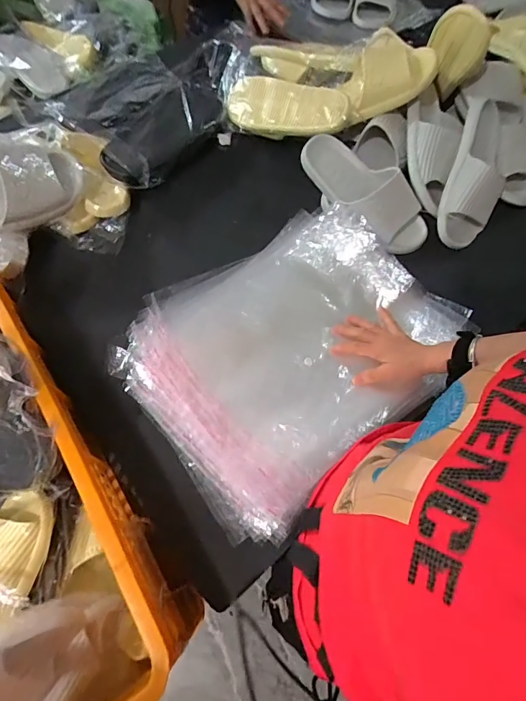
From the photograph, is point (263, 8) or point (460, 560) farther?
point (263, 8)

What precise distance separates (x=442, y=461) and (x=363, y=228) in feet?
1.68

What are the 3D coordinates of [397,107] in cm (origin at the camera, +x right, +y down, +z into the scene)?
(23.9, -43.5, 73.2)

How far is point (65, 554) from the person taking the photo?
525 millimetres

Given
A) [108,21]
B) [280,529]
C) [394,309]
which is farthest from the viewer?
[108,21]

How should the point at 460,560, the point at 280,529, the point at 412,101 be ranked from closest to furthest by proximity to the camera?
the point at 460,560, the point at 280,529, the point at 412,101

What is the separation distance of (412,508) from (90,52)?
145.5cm

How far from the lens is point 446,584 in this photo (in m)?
0.18

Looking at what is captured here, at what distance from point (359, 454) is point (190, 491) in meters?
0.24

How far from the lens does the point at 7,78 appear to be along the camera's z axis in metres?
0.96

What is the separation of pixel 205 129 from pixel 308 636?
0.84m

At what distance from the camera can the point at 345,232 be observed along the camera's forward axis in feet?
2.15

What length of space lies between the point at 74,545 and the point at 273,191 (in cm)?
65.5

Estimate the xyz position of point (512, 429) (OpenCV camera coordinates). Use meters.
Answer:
(0.132, 0.042, 0.216)

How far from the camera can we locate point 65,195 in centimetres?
67.7

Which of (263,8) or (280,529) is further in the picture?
(263,8)

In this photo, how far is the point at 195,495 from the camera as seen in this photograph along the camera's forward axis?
56.0cm

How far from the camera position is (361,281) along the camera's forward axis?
668mm

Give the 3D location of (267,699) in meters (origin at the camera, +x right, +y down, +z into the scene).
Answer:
(0.013, 0.951, 1.115)

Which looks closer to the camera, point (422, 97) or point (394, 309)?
point (394, 309)

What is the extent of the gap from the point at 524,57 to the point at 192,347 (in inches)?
33.45

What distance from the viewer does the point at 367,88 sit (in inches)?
28.77

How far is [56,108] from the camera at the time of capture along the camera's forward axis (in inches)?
29.00
